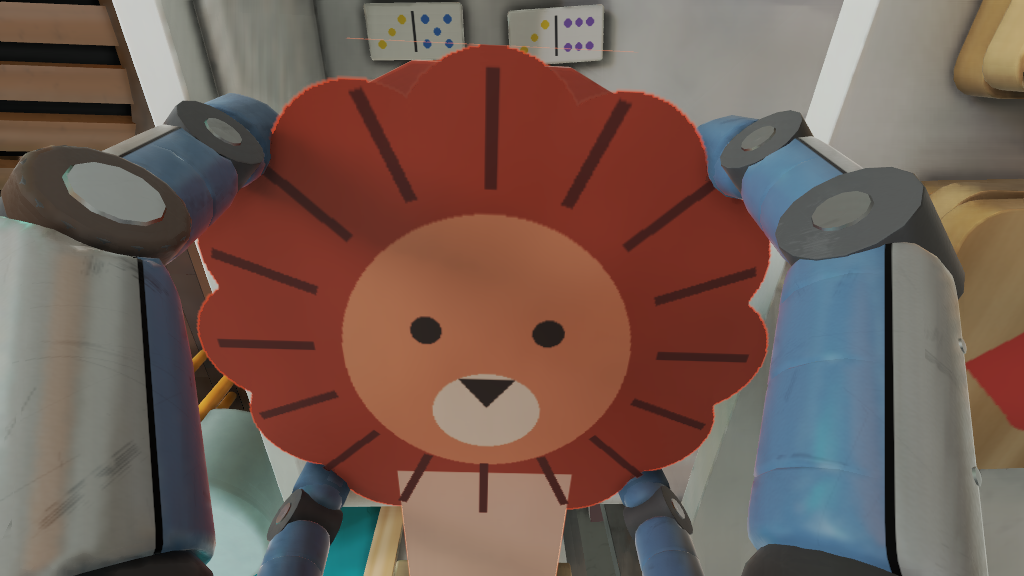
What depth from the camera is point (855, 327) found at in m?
0.060

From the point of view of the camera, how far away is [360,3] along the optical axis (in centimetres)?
28.5

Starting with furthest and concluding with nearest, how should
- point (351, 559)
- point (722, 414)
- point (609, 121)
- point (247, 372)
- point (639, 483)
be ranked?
point (351, 559), point (722, 414), point (639, 483), point (247, 372), point (609, 121)

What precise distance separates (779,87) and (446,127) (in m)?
0.305

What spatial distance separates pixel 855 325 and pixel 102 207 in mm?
109

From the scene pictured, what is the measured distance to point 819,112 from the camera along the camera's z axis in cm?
17.4

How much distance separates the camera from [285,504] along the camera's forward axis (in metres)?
0.177

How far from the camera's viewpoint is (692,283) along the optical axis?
5.60 inches

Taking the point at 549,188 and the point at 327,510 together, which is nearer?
the point at 549,188

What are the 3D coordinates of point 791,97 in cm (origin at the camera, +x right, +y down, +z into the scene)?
(20.2, -13.8, 32.0)

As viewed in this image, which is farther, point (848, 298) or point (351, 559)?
point (351, 559)

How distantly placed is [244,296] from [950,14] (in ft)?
0.835

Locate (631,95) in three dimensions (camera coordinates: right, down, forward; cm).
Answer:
(3.1, -5.0, 11.6)

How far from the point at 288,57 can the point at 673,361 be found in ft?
0.849

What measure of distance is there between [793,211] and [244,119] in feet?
0.423

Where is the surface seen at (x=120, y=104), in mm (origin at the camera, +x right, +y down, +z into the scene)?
(-518, -243, 585)

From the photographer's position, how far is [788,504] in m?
0.052

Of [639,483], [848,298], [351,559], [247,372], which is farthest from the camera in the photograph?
[351,559]

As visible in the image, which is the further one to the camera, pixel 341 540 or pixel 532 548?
pixel 341 540

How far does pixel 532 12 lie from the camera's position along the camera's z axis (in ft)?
0.924

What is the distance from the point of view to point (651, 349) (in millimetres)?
155

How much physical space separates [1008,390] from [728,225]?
0.164 m

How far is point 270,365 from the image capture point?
0.157 meters
